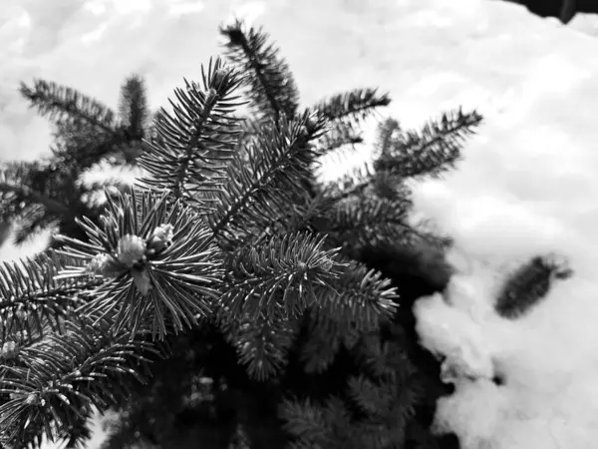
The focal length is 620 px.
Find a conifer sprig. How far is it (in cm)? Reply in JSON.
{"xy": [148, 261], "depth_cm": 17.5}
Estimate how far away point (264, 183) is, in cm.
24.2
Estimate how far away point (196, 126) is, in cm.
23.3
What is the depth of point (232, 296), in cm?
23.4
